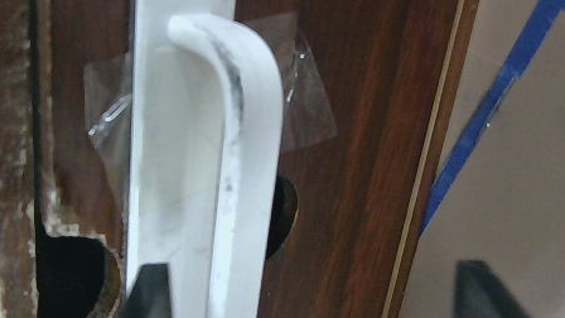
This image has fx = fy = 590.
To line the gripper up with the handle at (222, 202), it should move 22 mm left and 26 mm up.
